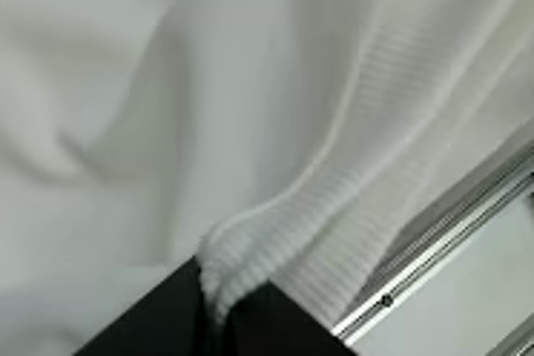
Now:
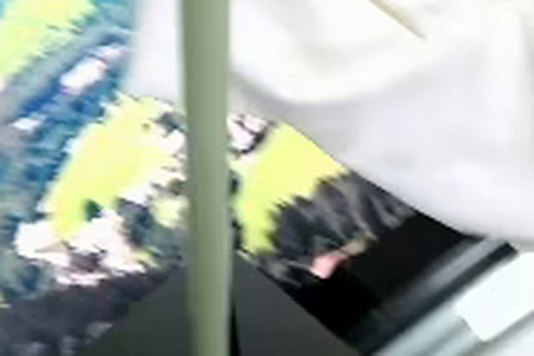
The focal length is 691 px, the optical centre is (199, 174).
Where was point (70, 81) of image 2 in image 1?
out of view
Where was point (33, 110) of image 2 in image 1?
out of view
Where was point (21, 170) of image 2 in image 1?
out of view
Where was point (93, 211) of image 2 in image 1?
out of view
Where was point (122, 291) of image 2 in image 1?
out of view
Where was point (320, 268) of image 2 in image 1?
out of view
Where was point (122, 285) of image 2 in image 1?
out of view
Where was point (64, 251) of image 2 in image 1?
out of view
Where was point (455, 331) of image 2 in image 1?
out of view
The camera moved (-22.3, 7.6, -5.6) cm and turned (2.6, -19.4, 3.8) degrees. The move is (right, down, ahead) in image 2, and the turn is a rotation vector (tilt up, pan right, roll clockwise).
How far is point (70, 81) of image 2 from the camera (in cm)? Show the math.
Same point in image 1: out of view, so can't triangulate
Depth ≈ 41.0 cm
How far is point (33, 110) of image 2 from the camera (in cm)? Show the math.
Same point in image 1: out of view, so can't triangulate
Depth ≈ 41.2 cm
